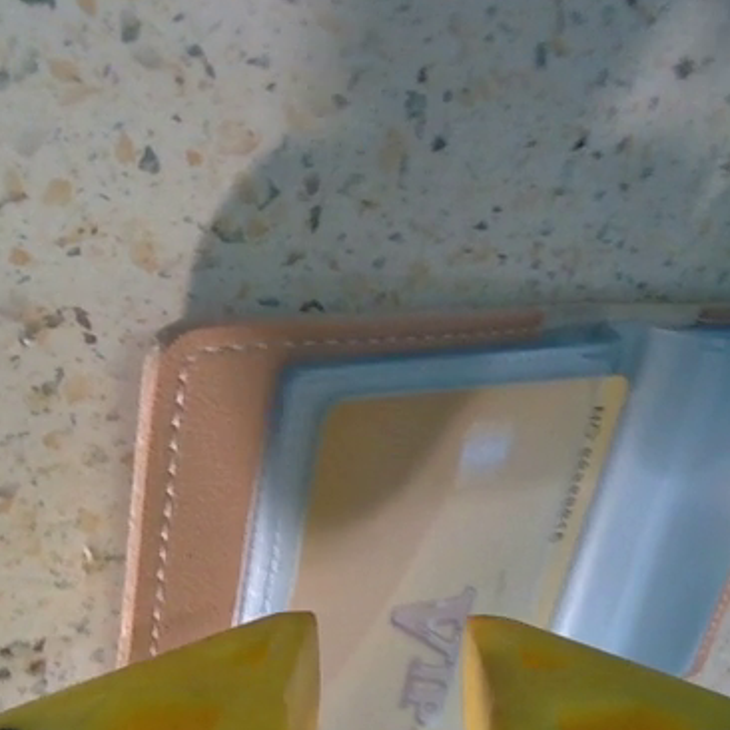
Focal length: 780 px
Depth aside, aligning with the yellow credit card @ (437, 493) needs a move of 0.01m to the right and 0.01m up.
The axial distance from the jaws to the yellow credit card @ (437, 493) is 0.02m.
